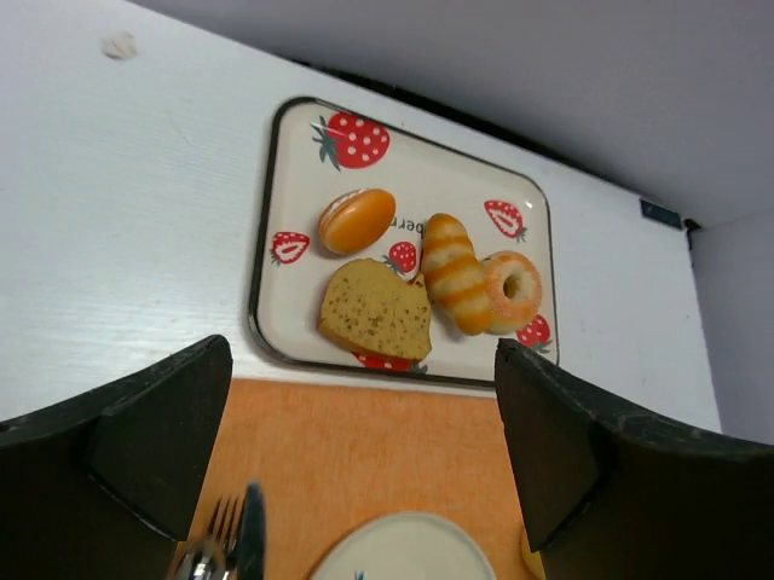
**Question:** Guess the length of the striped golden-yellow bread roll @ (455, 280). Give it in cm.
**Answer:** approx. 12.9 cm

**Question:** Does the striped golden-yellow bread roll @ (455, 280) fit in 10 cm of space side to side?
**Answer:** yes

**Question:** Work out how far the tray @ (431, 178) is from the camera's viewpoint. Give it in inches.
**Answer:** approx. 21.1 in

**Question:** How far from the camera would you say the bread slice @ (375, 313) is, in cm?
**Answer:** approx. 43.3 cm

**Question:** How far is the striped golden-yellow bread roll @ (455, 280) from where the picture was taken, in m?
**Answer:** approx. 0.464 m

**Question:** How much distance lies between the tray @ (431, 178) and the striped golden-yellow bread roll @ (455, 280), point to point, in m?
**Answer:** approx. 0.140 m

